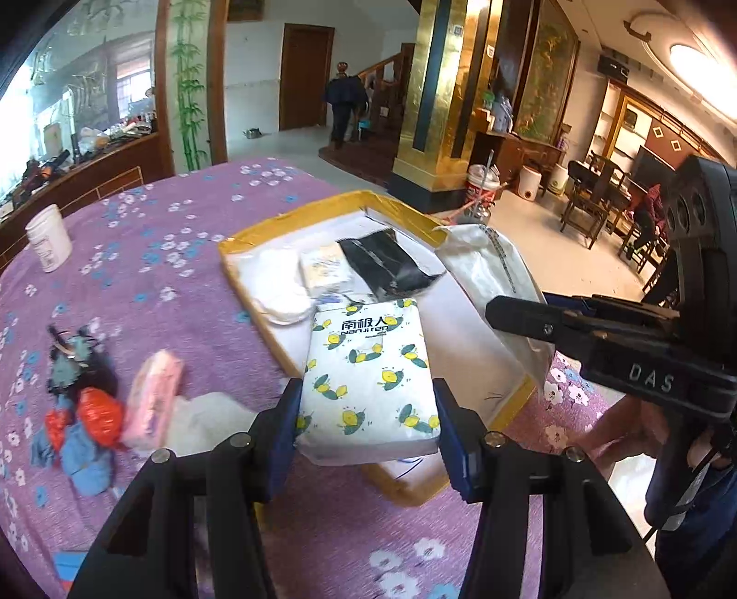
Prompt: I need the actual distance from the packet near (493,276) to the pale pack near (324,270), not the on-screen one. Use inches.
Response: 7.1 in

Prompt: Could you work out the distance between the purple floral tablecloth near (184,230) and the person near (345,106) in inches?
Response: 115.8 in

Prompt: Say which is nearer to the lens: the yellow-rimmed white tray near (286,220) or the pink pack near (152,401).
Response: the pink pack

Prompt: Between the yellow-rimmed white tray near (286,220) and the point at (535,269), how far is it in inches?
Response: 82.7 in

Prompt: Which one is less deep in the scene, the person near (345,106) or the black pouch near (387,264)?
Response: the black pouch

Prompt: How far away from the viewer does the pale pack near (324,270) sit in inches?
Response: 11.4 in

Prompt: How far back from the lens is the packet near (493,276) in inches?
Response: 6.1 in

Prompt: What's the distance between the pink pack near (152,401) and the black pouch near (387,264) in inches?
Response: 9.5 in

